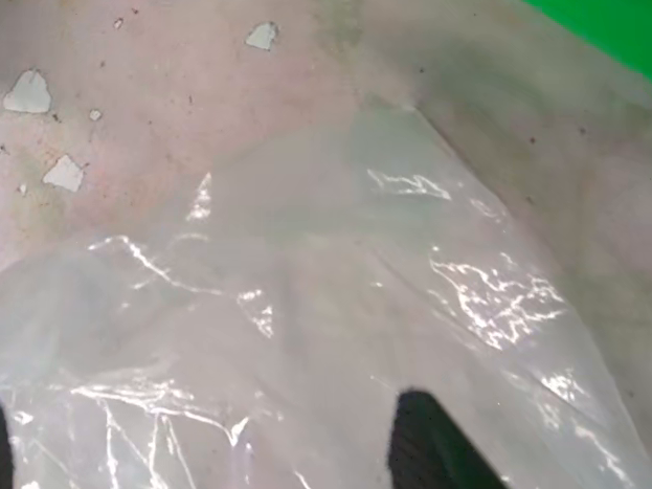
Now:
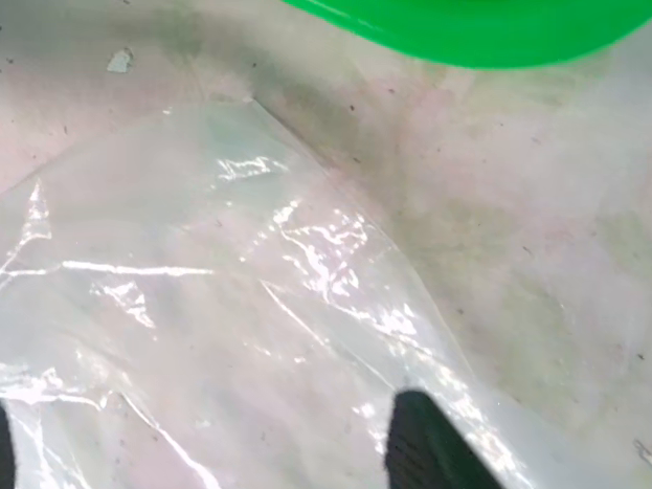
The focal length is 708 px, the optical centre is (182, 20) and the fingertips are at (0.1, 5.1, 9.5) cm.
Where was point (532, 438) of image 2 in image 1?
out of view
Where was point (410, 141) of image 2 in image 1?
[597, 192]
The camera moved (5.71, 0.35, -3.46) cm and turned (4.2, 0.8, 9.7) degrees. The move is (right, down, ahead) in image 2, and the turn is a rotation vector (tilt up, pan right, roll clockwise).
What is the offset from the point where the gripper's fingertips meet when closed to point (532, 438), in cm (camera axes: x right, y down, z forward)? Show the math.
Match in image 1: out of view, so can't triangulate
Estimated depth ≈ 23.6 cm
Right of the camera ≈ 11.7 cm
Down from the camera ≈ 13.0 cm
Offset = (right, down, depth) − fingertips = (11.7, 13.0, 23.6) − (0.1, 5.1, 9.5) = (11.6, 7.9, 14.1) cm
Between the fingers? no
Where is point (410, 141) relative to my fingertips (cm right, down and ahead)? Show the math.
Match in image 1: (597, 192)
Lens distortion: small
Without the rotation = (597, 192) rotated by (-4.2, -0.8, -9.7) degrees = (618, 173)
Parallax in x = 618 − 410 = 208 px
Pixels from centre = 618 − 182 = 436 px
Depth = (focal length × move right − pixels from centre × move ahead) ÷ parallax = (708 × 5.71 − 436 × (-3.46)) ÷ 208 = (4042.68 − (-1508.56)) ÷ 208 = 5551.24 ÷ 208 = 26.7 cm
Right of the camera ≈ 8.6 cm
Down from the camera ≈ 4.3 cm
Offset = (right, down, depth) − fingertips = (8.6, 4.3, 26.7) − (0.1, 5.1, 9.5) = (8.5, -0.8, 17.2) cm
Between the fingers? no
